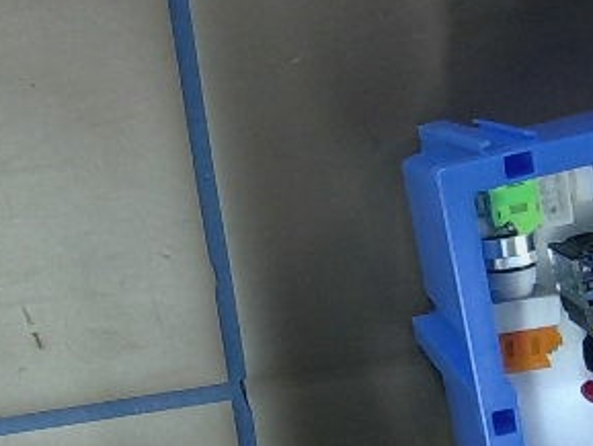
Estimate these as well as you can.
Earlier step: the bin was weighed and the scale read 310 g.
how far away is the spot at <491, 414> from pixel <454, 338>
[mm] Tell me briefly.
78 mm or so.
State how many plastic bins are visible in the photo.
There is one plastic bin visible.
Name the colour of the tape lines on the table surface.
Blue
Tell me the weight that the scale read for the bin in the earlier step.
The scale read 310 g for the bin.
In this picture, how far from the camera is pixel <286, 128>, in mm? Tell me briefly.
Maybe 477 mm.
State how much farther from the camera pixel <411, 407> is than the spot at <491, 414>. [mm] Tell me briefly.
By about 141 mm.
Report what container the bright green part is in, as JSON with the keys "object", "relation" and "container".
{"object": "bright green part", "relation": "in", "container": "blue plastic bin"}
